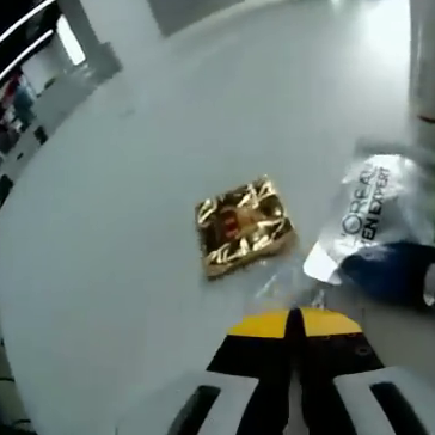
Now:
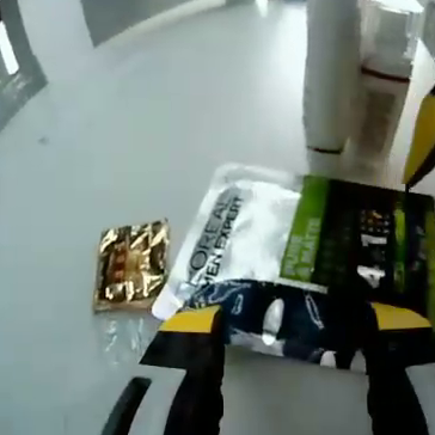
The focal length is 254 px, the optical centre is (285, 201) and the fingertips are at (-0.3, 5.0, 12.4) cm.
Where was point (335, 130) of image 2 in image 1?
out of view
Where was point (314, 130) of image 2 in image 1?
[430, 101]
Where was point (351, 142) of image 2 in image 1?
out of view
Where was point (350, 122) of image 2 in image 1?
out of view
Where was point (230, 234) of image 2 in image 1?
[382, 200]
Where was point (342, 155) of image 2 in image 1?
out of view
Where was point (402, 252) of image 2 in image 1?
out of view
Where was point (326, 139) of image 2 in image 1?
out of view
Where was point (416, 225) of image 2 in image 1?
out of view
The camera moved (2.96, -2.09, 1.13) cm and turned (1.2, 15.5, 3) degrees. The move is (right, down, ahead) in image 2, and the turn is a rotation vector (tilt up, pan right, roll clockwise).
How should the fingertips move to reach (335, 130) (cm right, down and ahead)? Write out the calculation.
In image 1: out of view, so can't triangulate
Depth: about 13.6 cm
Right of the camera: about 2.8 cm
Down from the camera: about -3.9 cm
Offset = (right, down, depth) - fingertips = (2.8, -3.9, 13.6) - (-0.3, 5.0, 12.4) = (3.1, -8.9, 1.2) cm
Between the fingers? no
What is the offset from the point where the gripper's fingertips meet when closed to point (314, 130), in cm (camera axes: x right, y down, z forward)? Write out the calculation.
In image 1: (430, 101)
Lens distortion: too large to triangulate
Depth: about 13.9 cm
Right of the camera: about 1.7 cm
Down from the camera: about -4.0 cm
Offset = (right, down, depth) - fingertips = (1.7, -4.0, 13.9) - (-0.3, 5.0, 12.4) = (2.0, -9.0, 1.5) cm
Between the fingers? no
